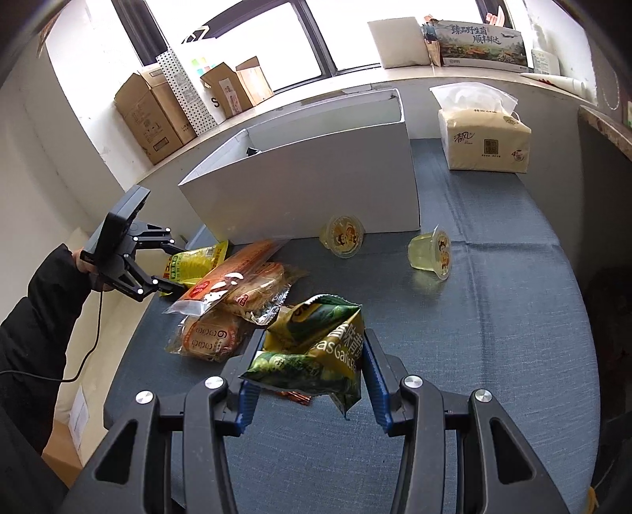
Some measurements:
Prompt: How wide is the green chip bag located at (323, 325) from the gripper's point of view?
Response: Just about 4.2 cm.

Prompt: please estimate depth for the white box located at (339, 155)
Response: About 19.9 cm.

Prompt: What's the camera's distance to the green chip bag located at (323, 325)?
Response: It's roughly 9.9 cm from the lens.

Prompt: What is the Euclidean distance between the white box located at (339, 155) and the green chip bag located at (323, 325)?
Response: My estimate is 16.3 cm.

